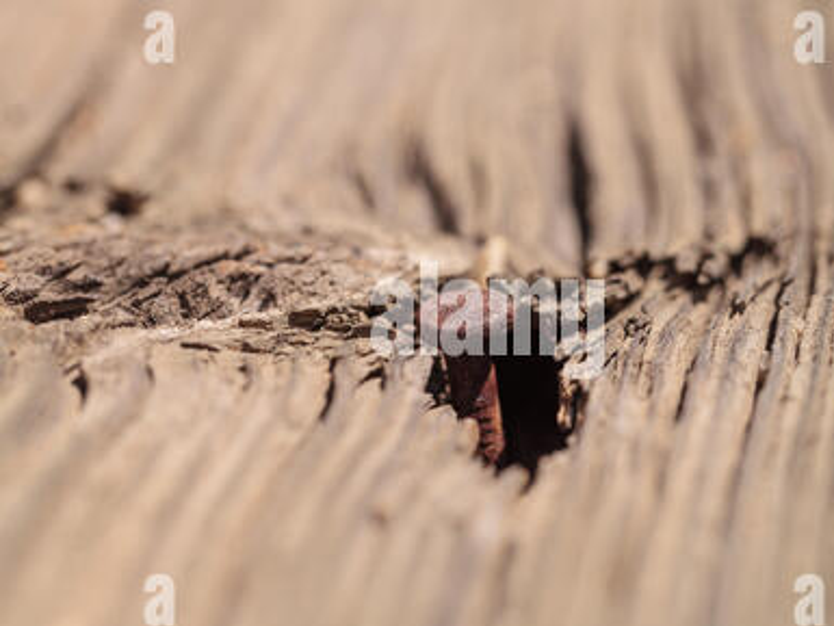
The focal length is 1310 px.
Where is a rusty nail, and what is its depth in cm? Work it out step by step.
Position in the image: (475, 367)
Opposite edges: (460, 291), (492, 464)
Size in pixels = √((492 − 460)² + (464 − 291)²) = 176 px
True size ≈ 1.6 cm
Depth = focal length × true size / size in pixels = 1310 × 1.6 / 176 = 11.9 cm
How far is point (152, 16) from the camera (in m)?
0.160
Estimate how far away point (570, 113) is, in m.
0.157
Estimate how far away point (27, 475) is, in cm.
10.7
